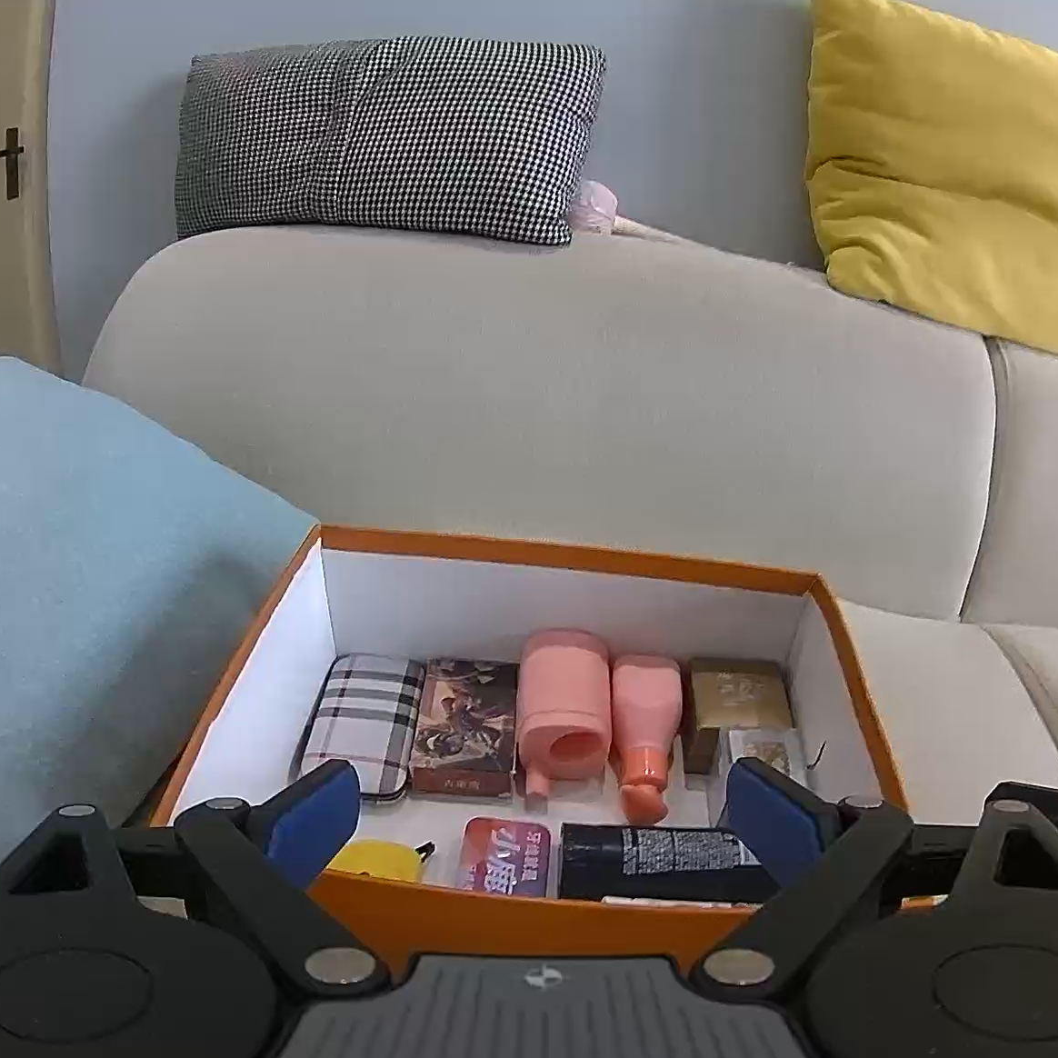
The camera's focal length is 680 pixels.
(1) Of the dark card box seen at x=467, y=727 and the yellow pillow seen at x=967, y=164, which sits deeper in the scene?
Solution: The yellow pillow sits farther back.
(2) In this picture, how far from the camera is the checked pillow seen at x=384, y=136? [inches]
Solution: Approximately 20.9 in.
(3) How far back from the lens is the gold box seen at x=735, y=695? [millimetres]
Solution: The camera is 395 mm from the gold box seen at x=735, y=695.
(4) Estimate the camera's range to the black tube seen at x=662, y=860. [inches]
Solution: Roughly 11.8 in from the viewpoint.
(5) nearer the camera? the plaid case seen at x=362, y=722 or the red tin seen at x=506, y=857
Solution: Pretty sure it's the red tin.
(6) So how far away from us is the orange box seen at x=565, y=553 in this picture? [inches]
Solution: That's 15.0 in.
